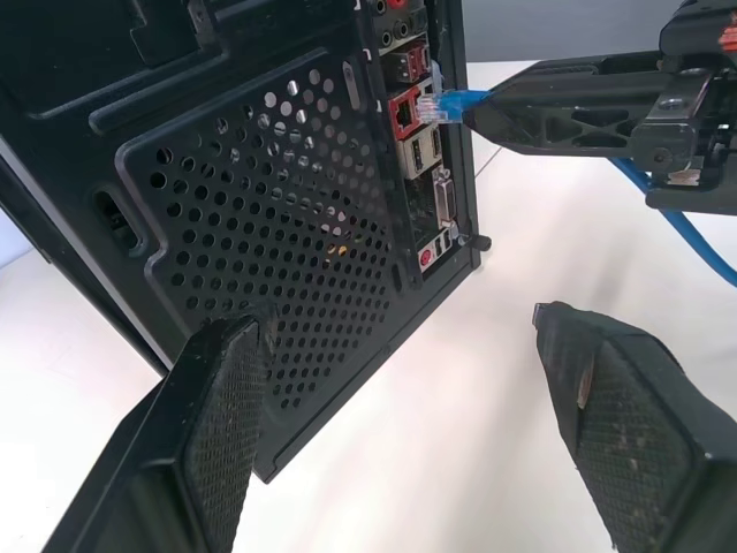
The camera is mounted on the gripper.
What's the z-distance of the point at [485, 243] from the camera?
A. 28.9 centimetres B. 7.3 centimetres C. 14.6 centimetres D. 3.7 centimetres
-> A
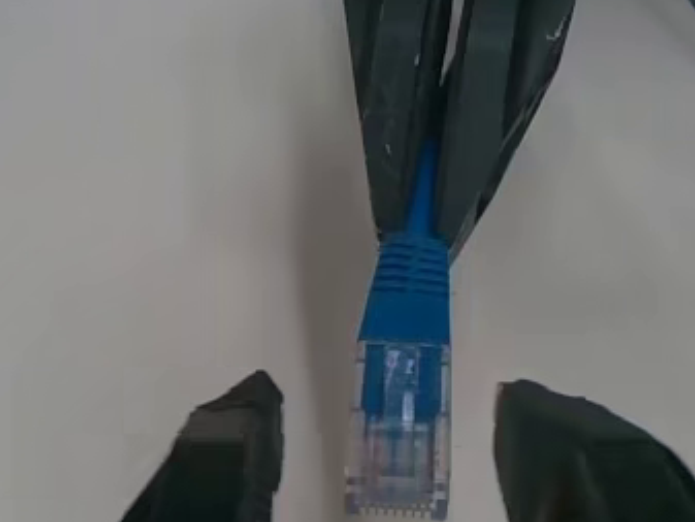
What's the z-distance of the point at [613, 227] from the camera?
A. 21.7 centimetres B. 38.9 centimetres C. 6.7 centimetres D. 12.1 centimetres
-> A
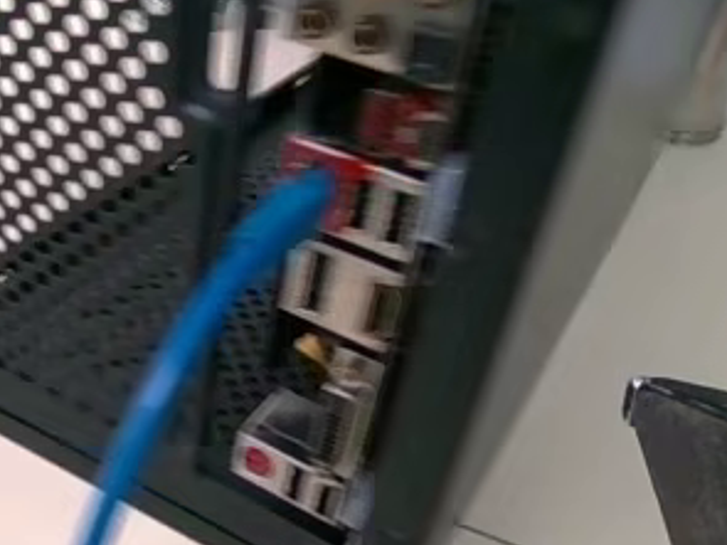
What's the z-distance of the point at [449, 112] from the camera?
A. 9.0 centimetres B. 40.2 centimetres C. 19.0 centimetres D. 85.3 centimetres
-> C
